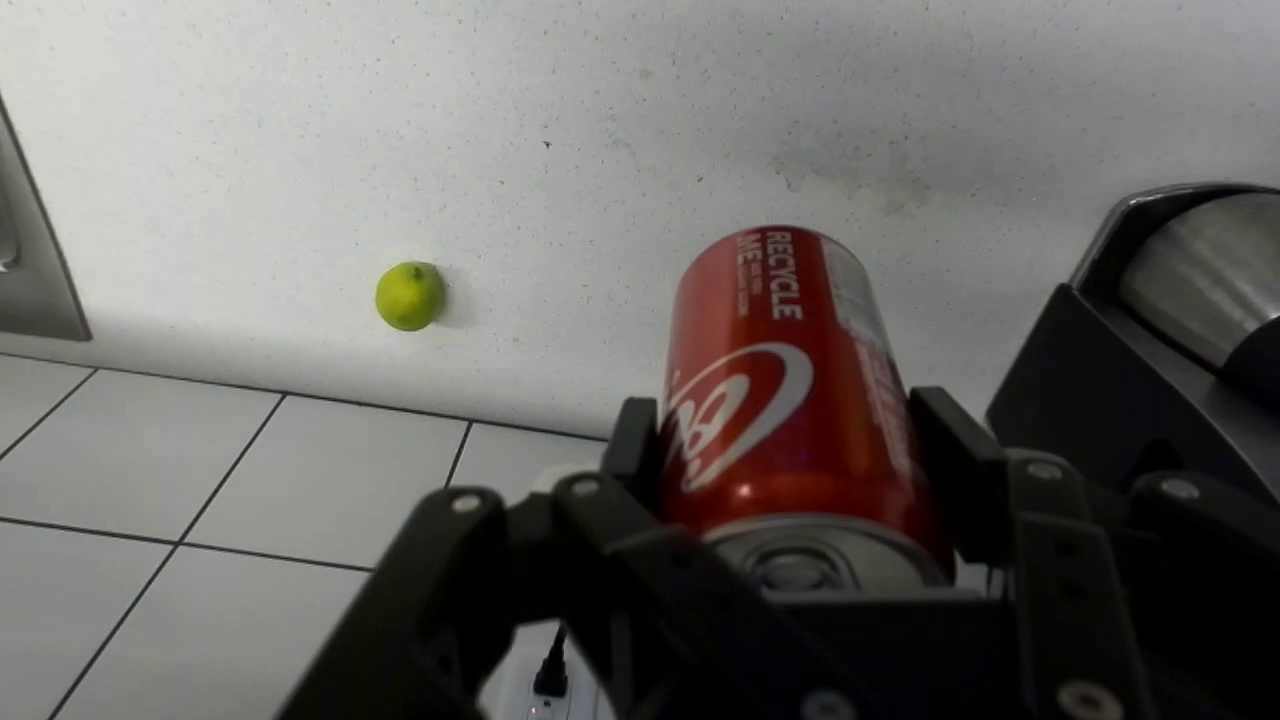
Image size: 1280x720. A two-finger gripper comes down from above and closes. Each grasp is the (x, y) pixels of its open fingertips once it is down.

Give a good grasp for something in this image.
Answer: [[373, 271], [450, 314]]

